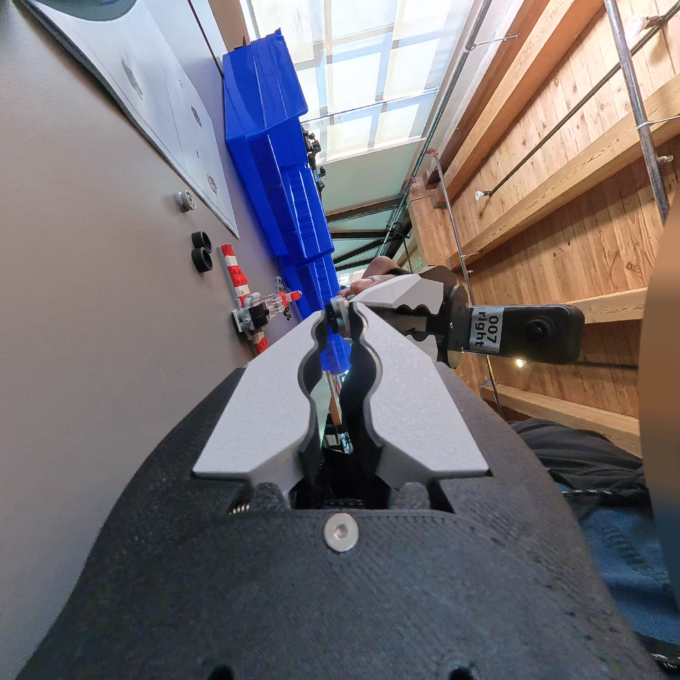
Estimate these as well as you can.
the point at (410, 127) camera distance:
400.0 cm.
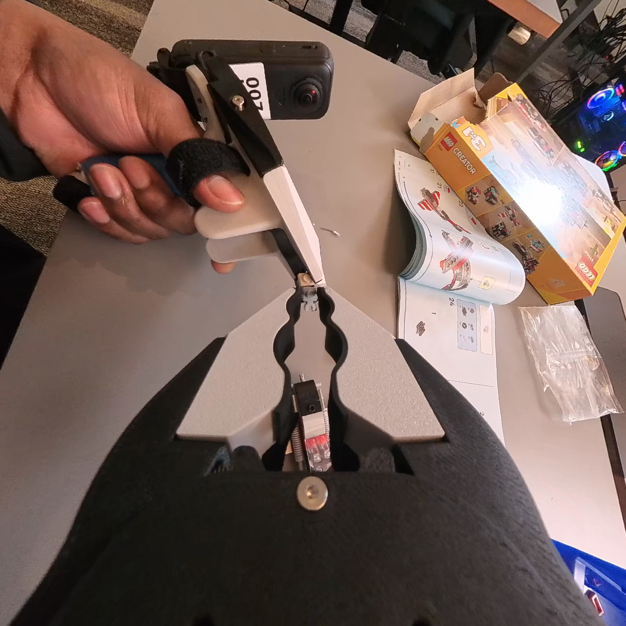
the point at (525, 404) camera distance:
29.2 cm.
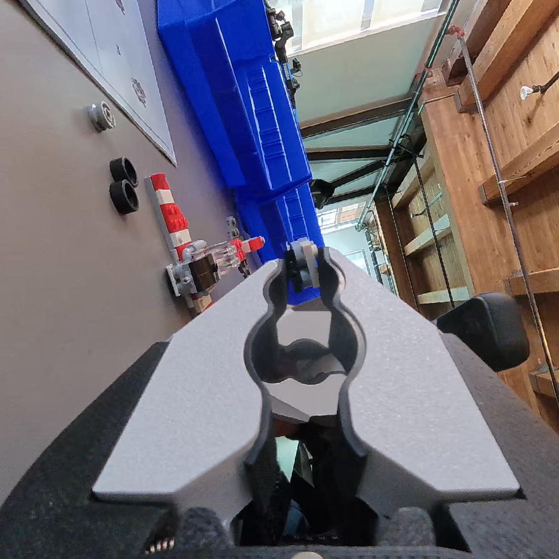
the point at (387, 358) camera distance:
8.6 cm.
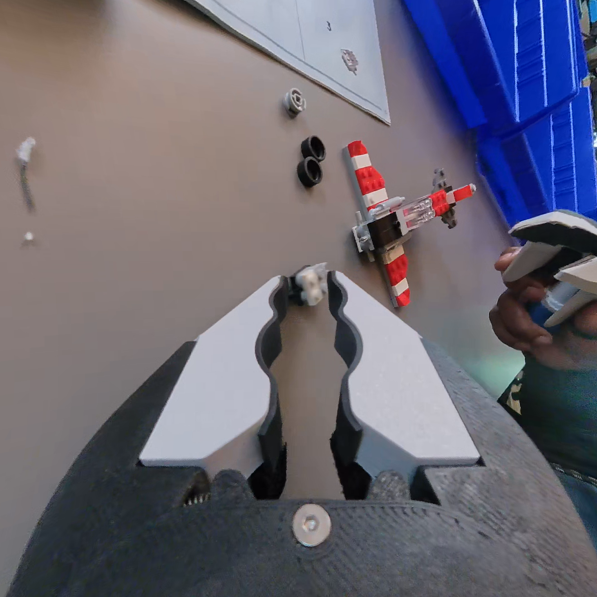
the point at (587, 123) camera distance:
51.1 cm.
